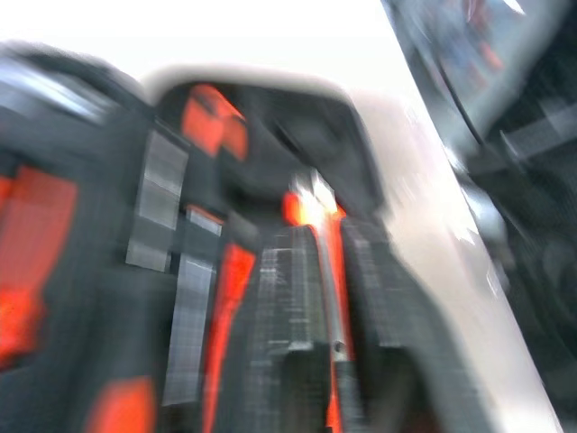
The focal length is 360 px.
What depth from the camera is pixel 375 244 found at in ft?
0.239

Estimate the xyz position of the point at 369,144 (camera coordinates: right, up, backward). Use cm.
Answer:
(6.2, 5.5, -27.2)

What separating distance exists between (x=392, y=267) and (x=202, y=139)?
17.7 centimetres

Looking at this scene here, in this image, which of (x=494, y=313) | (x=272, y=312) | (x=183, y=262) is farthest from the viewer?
(x=494, y=313)

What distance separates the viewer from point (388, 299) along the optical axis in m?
0.061

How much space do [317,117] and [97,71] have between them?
0.477ft

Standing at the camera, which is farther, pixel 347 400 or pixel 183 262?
pixel 183 262

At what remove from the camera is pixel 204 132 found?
0.222 metres

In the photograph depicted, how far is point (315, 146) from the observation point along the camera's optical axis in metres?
0.235

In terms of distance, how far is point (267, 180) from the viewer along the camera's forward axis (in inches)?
8.29

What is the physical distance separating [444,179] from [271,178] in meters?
0.141

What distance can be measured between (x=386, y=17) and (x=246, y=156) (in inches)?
11.24

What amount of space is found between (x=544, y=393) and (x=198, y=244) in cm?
20.0

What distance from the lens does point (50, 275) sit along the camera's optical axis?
0.483 ft

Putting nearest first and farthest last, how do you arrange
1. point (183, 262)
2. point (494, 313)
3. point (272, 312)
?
point (272, 312) → point (183, 262) → point (494, 313)

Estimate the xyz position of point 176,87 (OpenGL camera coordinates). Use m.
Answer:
(-0.076, 0.089, -0.242)

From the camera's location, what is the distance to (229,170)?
8.26 inches

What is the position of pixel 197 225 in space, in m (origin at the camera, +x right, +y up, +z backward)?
(-0.046, -0.004, -0.182)

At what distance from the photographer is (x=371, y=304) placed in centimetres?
6.1

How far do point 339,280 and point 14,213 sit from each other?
16.0cm

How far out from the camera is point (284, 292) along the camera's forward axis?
0.062 m

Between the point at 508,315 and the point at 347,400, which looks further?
the point at 508,315

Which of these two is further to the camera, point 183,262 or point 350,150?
point 350,150
